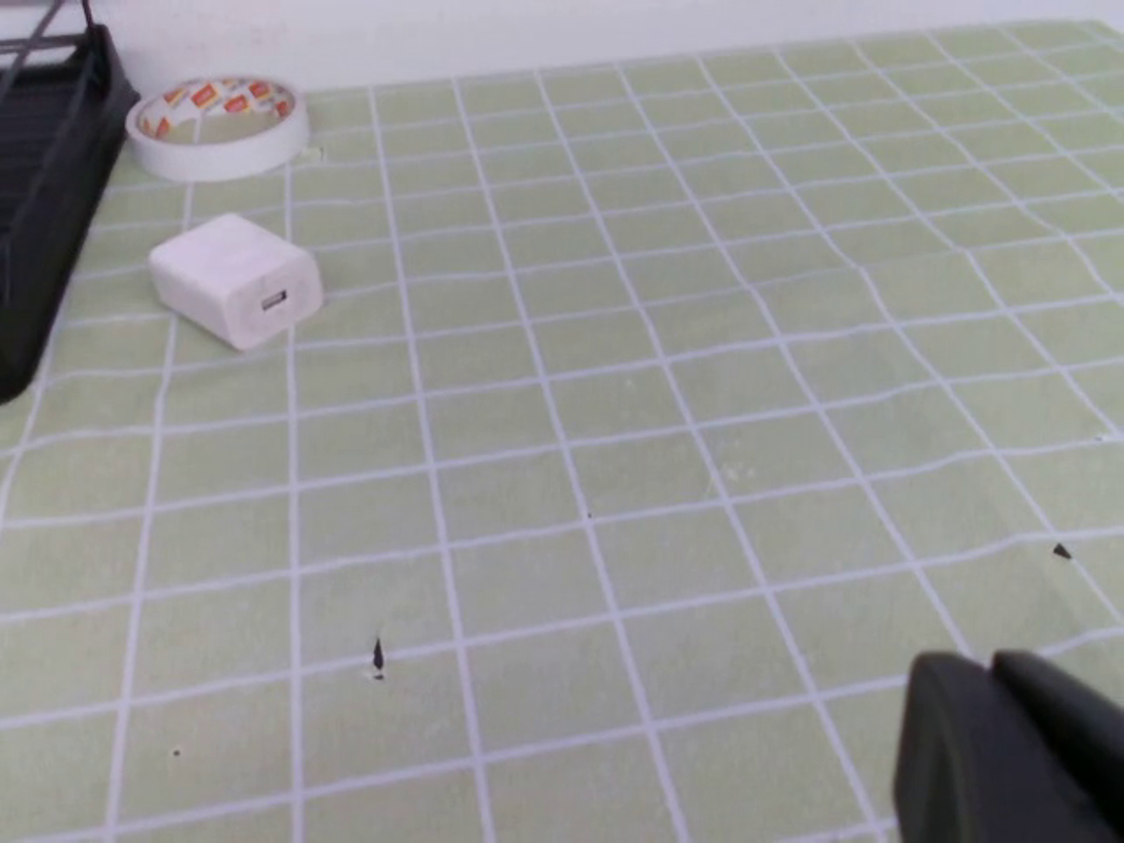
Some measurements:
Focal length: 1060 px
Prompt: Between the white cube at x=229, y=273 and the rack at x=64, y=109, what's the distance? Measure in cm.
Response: Best guess: 21.4 centimeters.

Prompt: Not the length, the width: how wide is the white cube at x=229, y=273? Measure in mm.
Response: Best guess: 57 millimeters.

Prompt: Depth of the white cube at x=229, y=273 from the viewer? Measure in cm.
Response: The white cube at x=229, y=273 sits about 43.0 centimeters away.

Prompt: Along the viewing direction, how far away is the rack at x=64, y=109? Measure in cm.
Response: Looks like 56.5 centimeters.

